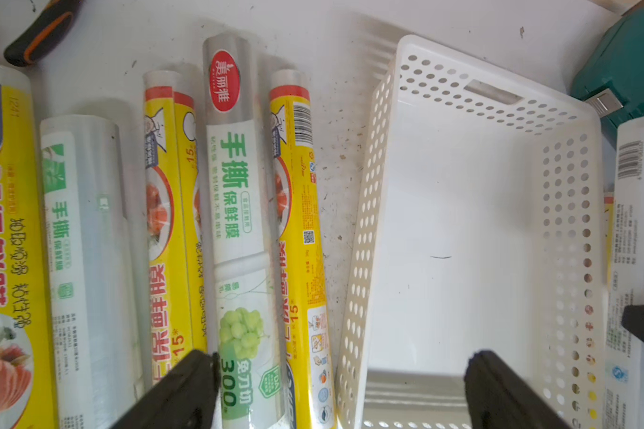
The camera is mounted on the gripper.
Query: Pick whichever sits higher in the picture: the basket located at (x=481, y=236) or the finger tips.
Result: The basket located at (x=481, y=236)
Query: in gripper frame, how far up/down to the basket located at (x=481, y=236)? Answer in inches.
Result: Down: 5.1 inches
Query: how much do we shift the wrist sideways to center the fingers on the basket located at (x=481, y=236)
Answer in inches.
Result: Right: 6.4 inches
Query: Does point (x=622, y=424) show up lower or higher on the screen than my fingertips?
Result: Lower
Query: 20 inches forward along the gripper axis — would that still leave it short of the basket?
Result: No
